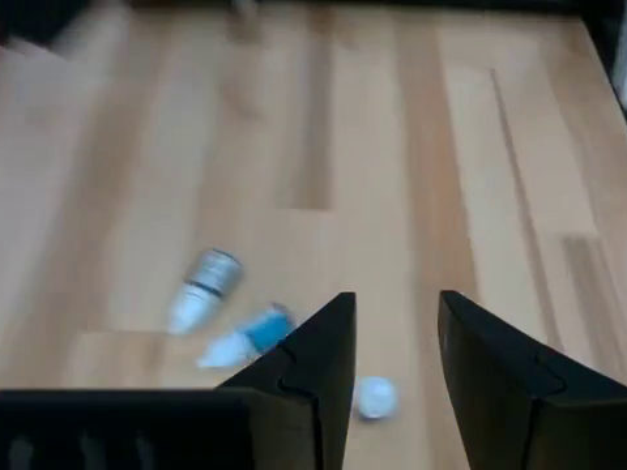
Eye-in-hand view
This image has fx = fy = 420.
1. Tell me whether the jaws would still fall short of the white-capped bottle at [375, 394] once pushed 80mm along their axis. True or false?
false
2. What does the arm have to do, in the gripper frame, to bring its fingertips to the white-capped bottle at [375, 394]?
5mm left; 70mm down; 52mm forward
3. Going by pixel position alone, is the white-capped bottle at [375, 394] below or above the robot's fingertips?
below
